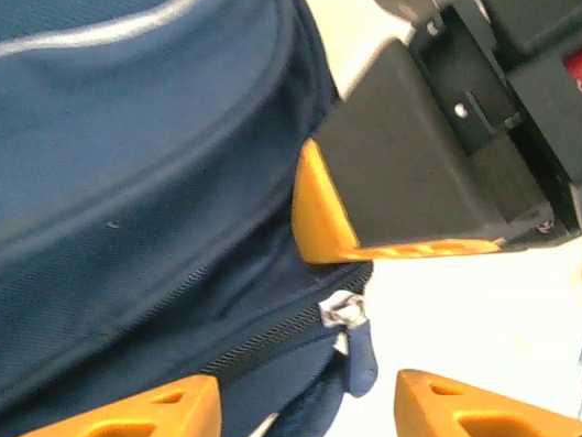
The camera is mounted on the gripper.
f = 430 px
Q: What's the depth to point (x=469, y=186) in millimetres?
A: 94
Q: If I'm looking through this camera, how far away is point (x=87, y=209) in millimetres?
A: 124
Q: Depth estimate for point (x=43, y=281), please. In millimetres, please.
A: 120
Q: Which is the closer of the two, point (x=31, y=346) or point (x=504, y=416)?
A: point (x=504, y=416)
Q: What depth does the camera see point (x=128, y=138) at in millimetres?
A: 136
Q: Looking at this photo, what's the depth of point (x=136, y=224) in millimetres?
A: 132
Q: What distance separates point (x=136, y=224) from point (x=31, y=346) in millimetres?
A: 44
